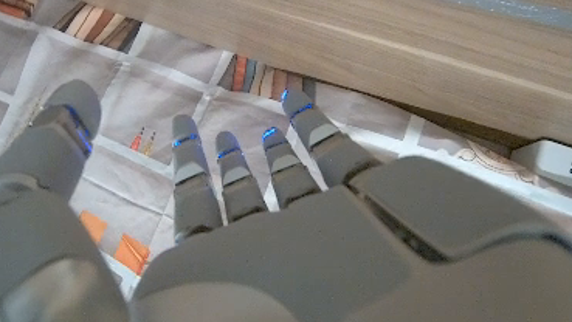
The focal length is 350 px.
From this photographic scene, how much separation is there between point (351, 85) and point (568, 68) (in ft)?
0.82

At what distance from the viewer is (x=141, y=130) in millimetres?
581

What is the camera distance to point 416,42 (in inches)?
14.73

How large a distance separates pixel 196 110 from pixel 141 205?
0.17m

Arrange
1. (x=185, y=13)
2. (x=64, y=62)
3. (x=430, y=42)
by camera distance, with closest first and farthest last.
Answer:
(x=430, y=42) < (x=185, y=13) < (x=64, y=62)

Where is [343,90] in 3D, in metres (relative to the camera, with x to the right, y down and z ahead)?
(0.084, -0.100, 0.540)

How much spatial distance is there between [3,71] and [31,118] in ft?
0.39

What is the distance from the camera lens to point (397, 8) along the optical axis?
0.34 m

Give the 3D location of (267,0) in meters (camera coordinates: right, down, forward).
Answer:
(-0.023, -0.175, 0.399)

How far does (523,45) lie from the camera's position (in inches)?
12.81

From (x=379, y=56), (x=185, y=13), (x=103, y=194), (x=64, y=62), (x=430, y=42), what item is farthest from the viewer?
(x=64, y=62)

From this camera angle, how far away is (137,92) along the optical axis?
591 millimetres

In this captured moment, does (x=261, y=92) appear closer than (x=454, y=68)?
No

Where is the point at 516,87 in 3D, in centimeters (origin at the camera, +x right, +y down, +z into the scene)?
(23.2, -7.1, 38.7)

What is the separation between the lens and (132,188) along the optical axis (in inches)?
21.94

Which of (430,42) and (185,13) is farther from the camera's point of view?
(185,13)

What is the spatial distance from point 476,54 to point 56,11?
732mm

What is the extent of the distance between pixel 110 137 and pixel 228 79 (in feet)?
0.76

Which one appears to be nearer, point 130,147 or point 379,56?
point 379,56

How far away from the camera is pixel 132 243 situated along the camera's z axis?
1.758 ft

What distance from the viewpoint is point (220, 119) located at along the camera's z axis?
556mm

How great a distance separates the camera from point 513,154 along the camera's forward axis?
523 millimetres

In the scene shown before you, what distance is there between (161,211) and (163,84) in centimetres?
20.8
